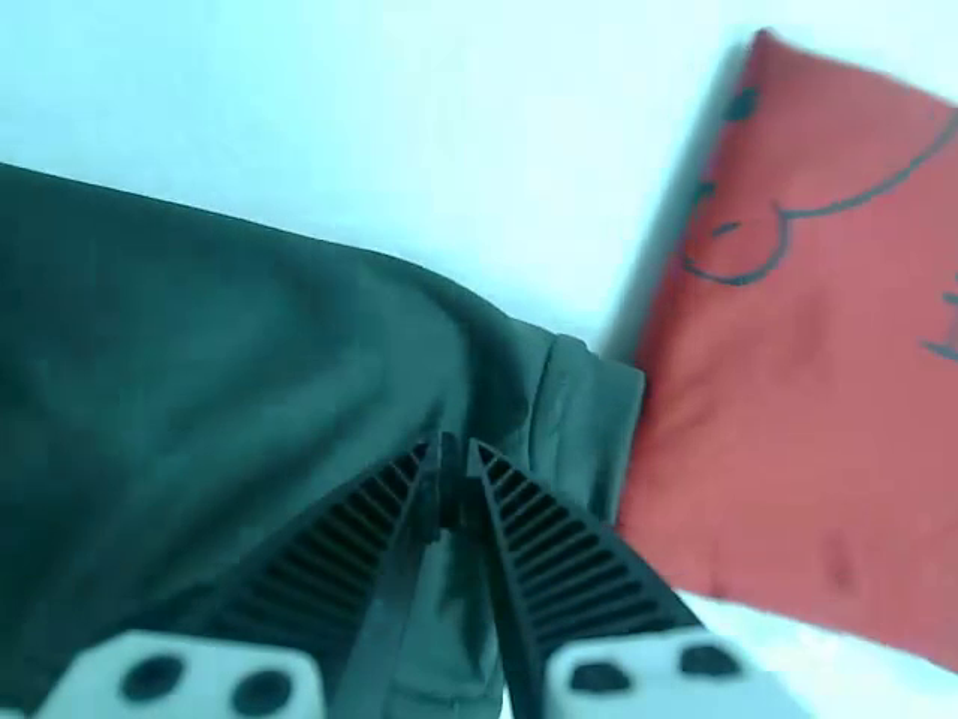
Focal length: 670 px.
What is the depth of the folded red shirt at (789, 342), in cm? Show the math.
True size ≈ 15.1 cm
Edge pixels: (789, 47), (789, 616)
Apparent size = 616 − 47 = 569 px
Depth = focal length × true size / apparent size = 670 × 15.1 / 569 = 17.8 cm
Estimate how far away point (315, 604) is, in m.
0.089
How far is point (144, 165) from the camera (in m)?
0.178
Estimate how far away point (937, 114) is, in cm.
16.8
